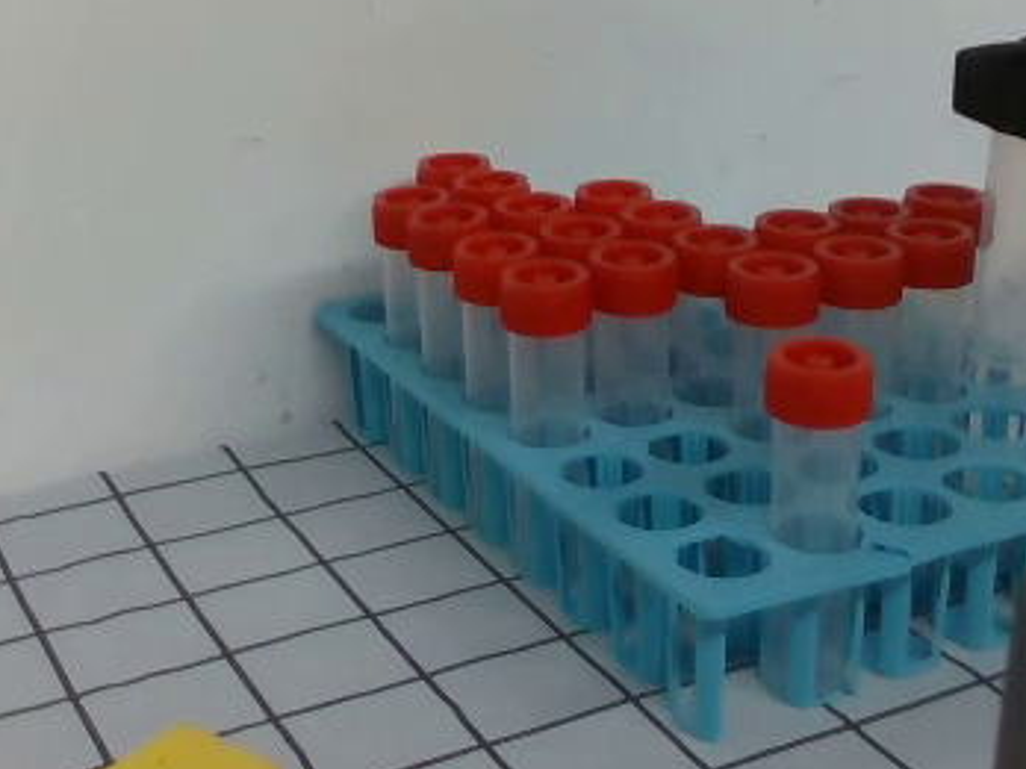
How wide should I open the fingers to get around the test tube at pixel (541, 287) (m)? My estimate is 0.024m.
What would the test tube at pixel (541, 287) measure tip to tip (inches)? It measures roughly 2.4in.
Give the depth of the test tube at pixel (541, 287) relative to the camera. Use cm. Maybe 55.5cm.
